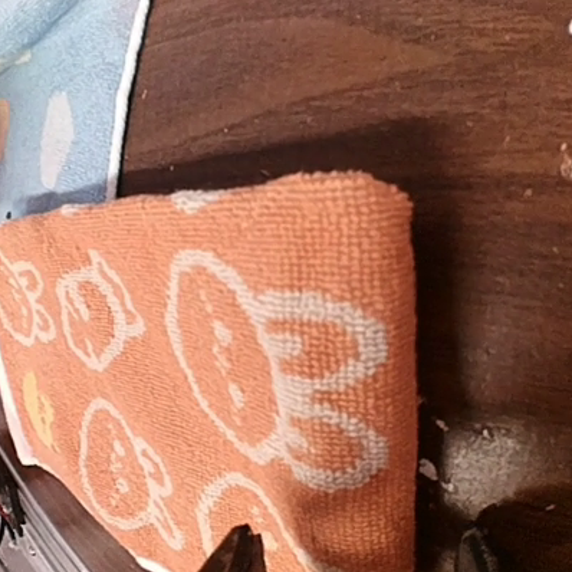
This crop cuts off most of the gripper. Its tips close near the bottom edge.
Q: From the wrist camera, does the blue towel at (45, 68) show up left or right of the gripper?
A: Left, no doubt.
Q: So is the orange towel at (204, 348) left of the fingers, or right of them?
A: For the orange towel at (204, 348), it's left.
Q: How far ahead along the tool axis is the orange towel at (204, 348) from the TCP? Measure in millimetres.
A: Roughly 33 millimetres ahead of the tips.
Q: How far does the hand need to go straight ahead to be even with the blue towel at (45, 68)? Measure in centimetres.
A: Something like 16.8 centimetres.
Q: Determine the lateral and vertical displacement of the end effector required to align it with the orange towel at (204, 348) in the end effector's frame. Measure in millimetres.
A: Move the gripper 36 millimetres to the left and 29 millimetres up.
